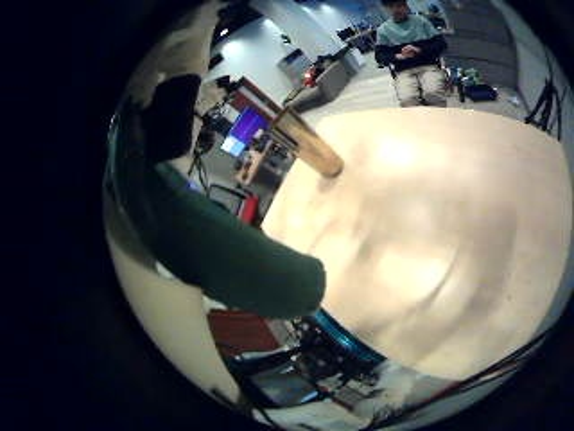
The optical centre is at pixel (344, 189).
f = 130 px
What's the camera depth reading for the spot at <284, 212>? Tell me briefly.
About 0.606 meters from the camera.

How far would I have to move to get from the spot at <284, 212> to the spot at <250, 135> in a straight line? Answer in a sentence.
That's roughly 1.610 meters.

closest to cam between the spot at <255, 164> and the spot at <250, 135>? Answer in a sentence.
The closer one is the spot at <255, 164>.

Quick one: the spot at <452, 169> or the spot at <307, 114>, which is farther out from the camera? Answer in a sentence.
That's the spot at <307, 114>.

Please report the distance between the lens and the spot at <252, 99>. Tell me briefly.
2.760 meters.

